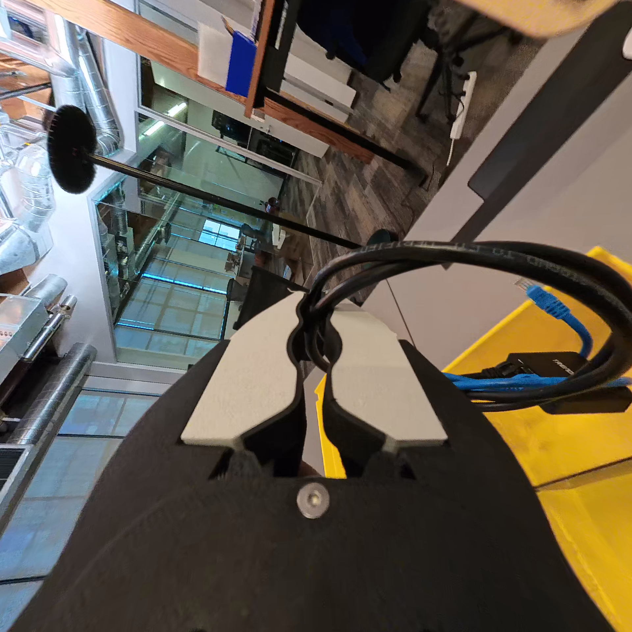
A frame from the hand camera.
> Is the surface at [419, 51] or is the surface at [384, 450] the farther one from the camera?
surface at [419, 51]
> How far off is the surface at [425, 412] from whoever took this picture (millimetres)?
69
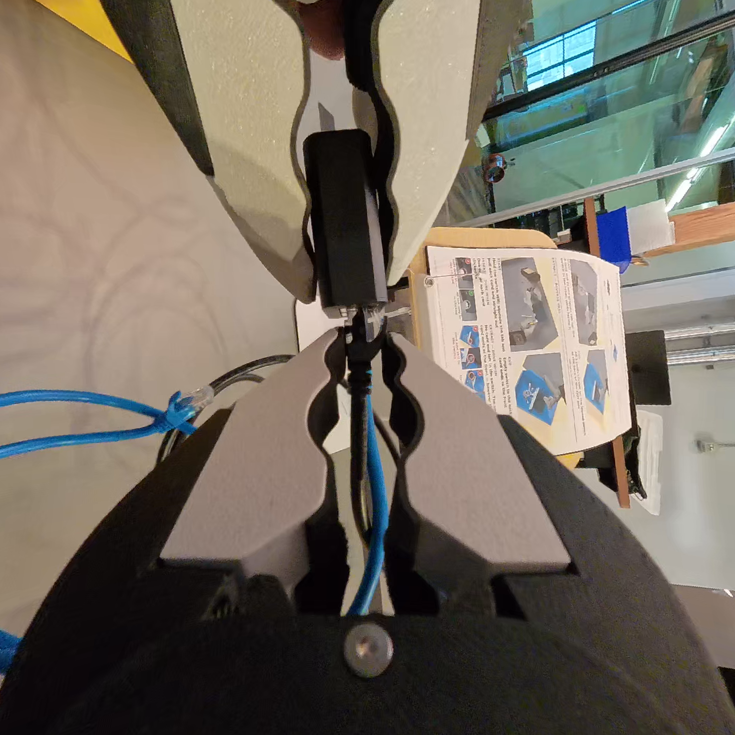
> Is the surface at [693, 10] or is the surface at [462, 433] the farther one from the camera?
surface at [693, 10]
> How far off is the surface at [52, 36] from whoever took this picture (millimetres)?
304
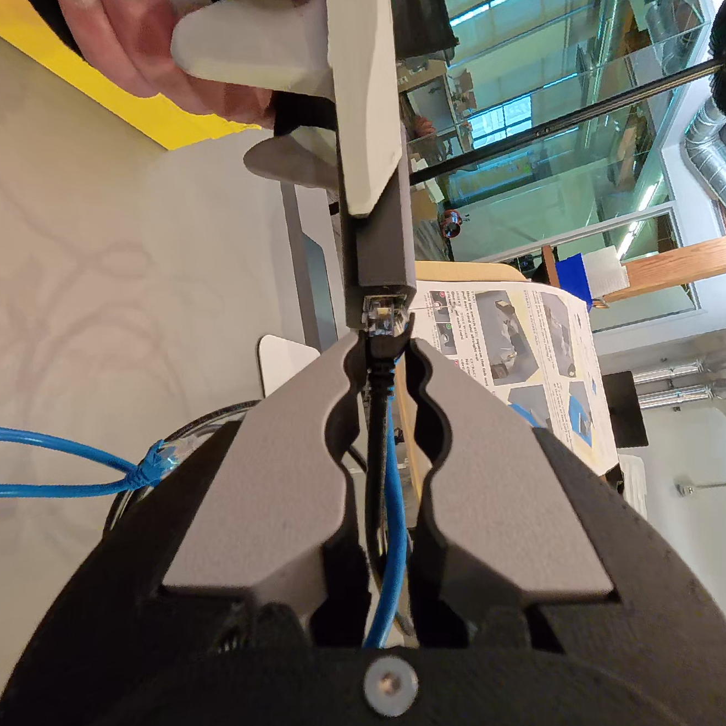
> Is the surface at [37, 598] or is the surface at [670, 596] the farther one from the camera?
surface at [37, 598]
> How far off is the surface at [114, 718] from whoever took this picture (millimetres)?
47
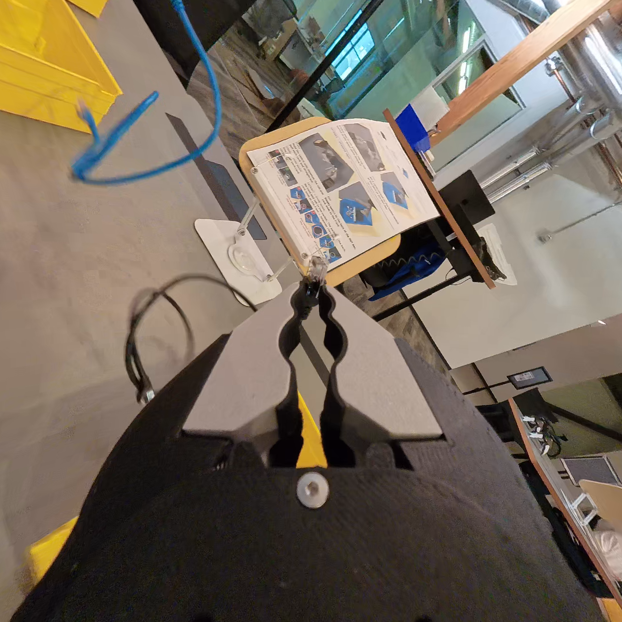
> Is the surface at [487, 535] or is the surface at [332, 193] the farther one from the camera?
surface at [332, 193]
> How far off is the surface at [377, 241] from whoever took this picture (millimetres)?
548
